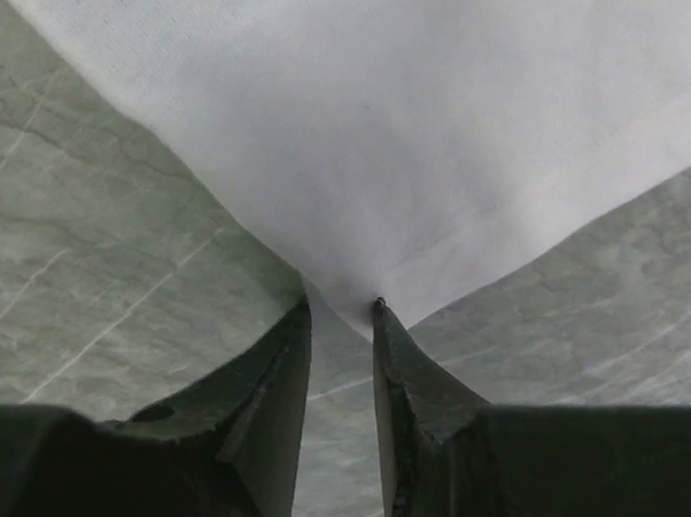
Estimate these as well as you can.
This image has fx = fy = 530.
camera proximity point (100, 47) vs point (190, 337) - point (100, 47)
depth to point (315, 379) - 175 millimetres
nearer to lens (point (424, 325) / point (271, 428)) - point (271, 428)
range point (100, 47) to point (315, 379) - 119 millimetres
estimated 3D distance, point (424, 325) to point (190, 337) - 71 millimetres
